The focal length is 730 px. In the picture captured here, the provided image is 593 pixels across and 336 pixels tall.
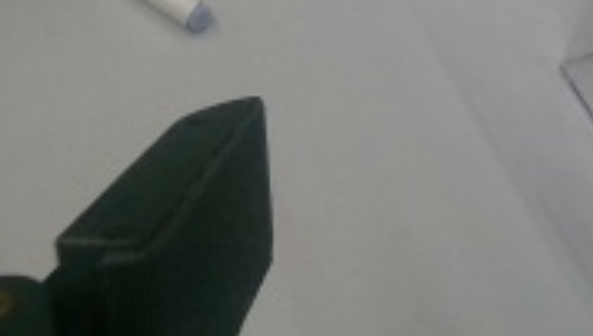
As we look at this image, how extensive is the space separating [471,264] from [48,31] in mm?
194

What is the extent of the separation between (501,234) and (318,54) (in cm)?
10.7

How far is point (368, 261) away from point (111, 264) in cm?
18.9

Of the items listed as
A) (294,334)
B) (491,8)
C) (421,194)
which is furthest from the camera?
(491,8)

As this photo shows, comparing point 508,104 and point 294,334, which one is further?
point 508,104

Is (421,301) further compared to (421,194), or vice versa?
(421,194)

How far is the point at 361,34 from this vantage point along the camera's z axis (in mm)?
308

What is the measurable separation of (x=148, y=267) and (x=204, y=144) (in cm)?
2.1

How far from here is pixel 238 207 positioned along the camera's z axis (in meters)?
0.09

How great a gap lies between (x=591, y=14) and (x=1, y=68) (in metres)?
0.23

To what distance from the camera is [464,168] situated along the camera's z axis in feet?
0.88

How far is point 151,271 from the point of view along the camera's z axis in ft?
0.23

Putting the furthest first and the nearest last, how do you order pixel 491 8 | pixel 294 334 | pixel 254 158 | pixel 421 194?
1. pixel 491 8
2. pixel 421 194
3. pixel 294 334
4. pixel 254 158

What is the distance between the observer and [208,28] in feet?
1.02

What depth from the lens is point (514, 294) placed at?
0.24 metres

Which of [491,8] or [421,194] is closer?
[421,194]

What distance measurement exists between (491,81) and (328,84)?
0.07 meters

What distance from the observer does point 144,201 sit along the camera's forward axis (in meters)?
0.08

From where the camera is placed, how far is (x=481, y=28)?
307 mm

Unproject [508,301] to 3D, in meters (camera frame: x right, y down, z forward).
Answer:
(0.071, 0.045, 0.240)

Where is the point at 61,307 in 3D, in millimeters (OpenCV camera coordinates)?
(-20, 12, 71)

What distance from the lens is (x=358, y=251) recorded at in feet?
0.83

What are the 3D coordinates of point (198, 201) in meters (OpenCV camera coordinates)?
(-0.009, 0.003, 0.077)
